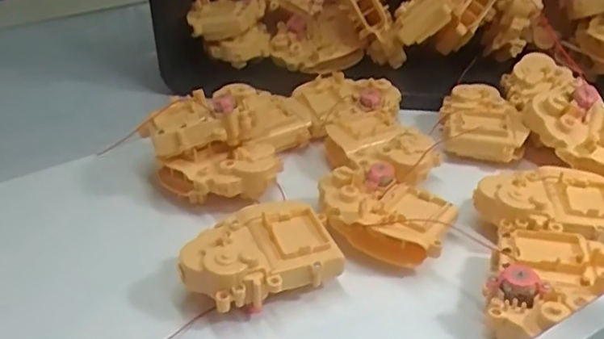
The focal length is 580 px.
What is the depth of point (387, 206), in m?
0.392
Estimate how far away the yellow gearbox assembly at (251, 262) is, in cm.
37.0
